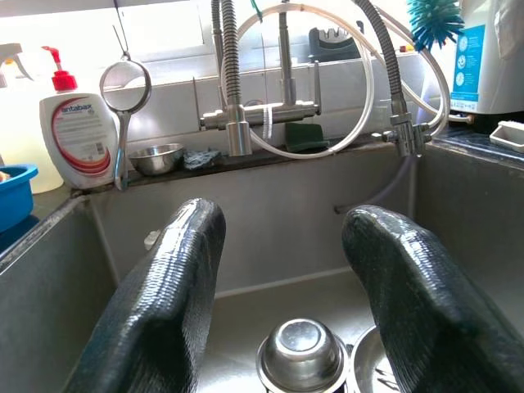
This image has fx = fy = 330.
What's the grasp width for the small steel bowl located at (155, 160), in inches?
About 3.0 inches.
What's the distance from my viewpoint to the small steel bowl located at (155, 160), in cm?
About 47.9 centimeters.
